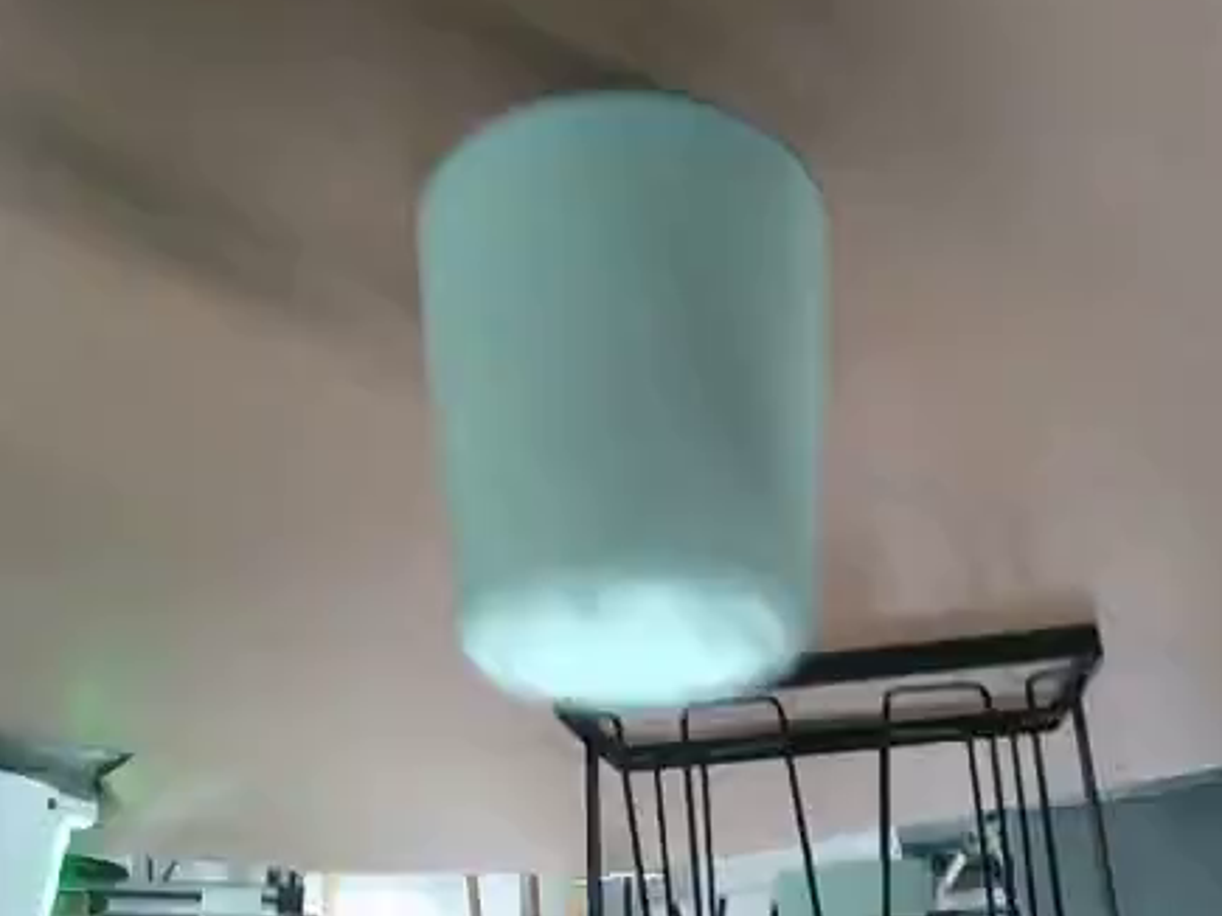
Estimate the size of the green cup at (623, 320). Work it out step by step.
Physical size ~ 9.8 cm
Endpoints: (623, 94), (623, 709)
Apparent size = 709 - 94 = 615 px
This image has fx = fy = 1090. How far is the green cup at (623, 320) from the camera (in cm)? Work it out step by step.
Distance = focal length * physical size / apparent size = 1090 * 9.8 / 615 = 17.4 cm
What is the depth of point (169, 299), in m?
0.210
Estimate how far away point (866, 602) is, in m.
0.391
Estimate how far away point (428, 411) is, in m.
0.254
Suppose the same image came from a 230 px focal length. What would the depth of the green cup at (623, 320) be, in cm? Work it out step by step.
Distance = focal length * physical size / apparent size = 230 * 9.8 / 615 = 3.7 cm
